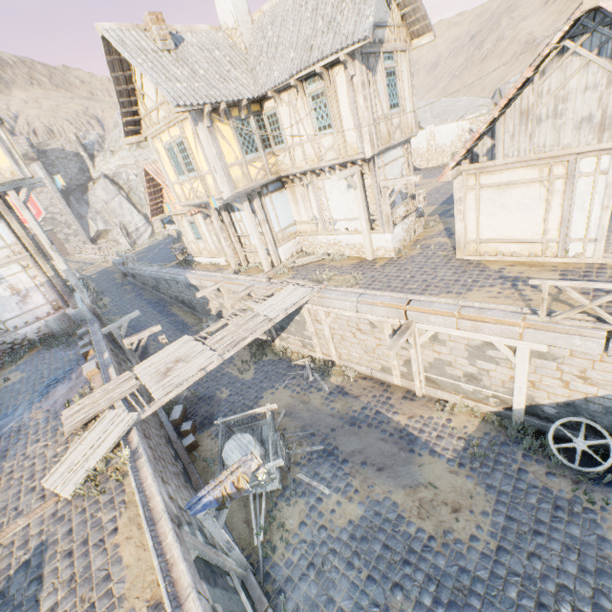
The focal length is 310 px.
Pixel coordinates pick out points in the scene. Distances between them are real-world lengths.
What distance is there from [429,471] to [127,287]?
2578 centimetres

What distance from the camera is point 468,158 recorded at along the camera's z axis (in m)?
9.12

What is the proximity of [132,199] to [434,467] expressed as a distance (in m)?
53.1

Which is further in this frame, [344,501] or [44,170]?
[44,170]

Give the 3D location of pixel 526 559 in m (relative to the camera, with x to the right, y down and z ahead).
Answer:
(4.45, 5.13, 6.18)

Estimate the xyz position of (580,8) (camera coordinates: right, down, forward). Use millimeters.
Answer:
(5327, -5772, 5930)

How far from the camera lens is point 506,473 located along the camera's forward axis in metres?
7.62

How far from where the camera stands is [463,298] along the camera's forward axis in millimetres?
8805

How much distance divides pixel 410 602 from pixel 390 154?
43.5 ft

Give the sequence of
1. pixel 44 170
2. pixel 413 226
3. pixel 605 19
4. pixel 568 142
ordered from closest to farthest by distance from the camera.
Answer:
pixel 605 19 < pixel 568 142 < pixel 413 226 < pixel 44 170

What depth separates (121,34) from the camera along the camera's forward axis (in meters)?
10.2

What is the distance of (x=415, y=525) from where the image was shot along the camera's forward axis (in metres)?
7.21

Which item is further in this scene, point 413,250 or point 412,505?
point 413,250

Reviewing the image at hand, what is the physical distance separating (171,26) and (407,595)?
18.6 metres

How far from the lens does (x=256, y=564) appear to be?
24.3ft

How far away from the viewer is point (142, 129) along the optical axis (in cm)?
1306

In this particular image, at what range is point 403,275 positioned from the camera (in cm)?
1102

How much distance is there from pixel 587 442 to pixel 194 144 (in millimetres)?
14813

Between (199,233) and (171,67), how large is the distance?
914cm

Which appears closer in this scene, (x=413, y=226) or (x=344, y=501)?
(x=344, y=501)

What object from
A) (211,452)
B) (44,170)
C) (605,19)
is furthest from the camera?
(44,170)

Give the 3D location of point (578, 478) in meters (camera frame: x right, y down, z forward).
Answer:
(6.30, 4.00, 7.09)

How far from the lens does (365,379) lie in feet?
38.4
